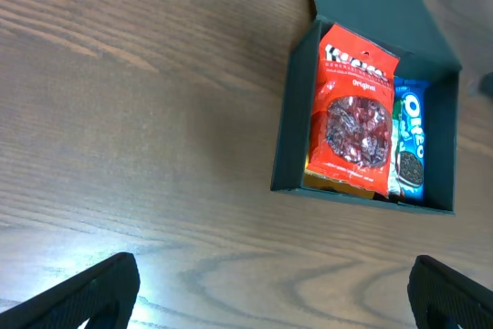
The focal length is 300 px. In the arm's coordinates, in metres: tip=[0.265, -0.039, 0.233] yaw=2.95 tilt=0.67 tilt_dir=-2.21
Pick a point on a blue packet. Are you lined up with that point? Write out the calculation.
Blue packet: at (410, 88)
Where the gripper would land if lowered straight down: (197, 224)
Gap right in the image ≈ 0.267 m
Gap up in the image ≈ 0.179 m
Image right, in the arm's axes = (cos(yaw), sin(yaw)) = (cos(2.95), sin(2.95)) = (-0.982, 0.190)
Image up, in the arm's axes = (-sin(yaw), cos(yaw)) = (-0.190, -0.982)
Move = gap right · image right + gap up · image up = 0.267 · (-0.982, 0.190) + 0.179 · (-0.190, -0.982) = (-0.296, -0.125) m
Goal = tip + move = (0.265, -0.039) + (-0.296, -0.125) = (-0.031, -0.164) m
Length of the move = √((-0.296)² + (-0.125)²) = 0.321 m
Lined up (within 0.02 m)? 0.321 ≥ 0.02, so no
